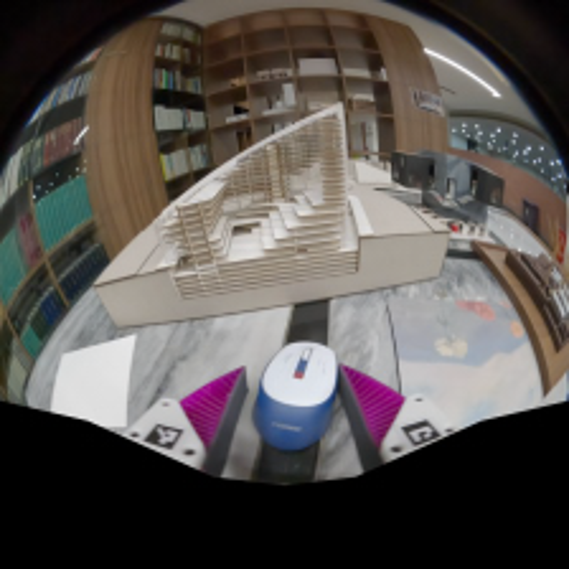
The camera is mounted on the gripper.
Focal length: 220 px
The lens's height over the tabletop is 19.6 centimetres.
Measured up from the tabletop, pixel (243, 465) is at 0.0 centimetres.
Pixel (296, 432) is 4.8 centimetres above the tabletop.
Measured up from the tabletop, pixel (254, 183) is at 14.4 centimetres.
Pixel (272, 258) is 7.2 centimetres above the tabletop.
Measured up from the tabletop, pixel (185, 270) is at 7.5 centimetres.
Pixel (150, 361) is 0.0 centimetres above the tabletop.
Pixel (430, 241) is 7.2 centimetres above the tabletop.
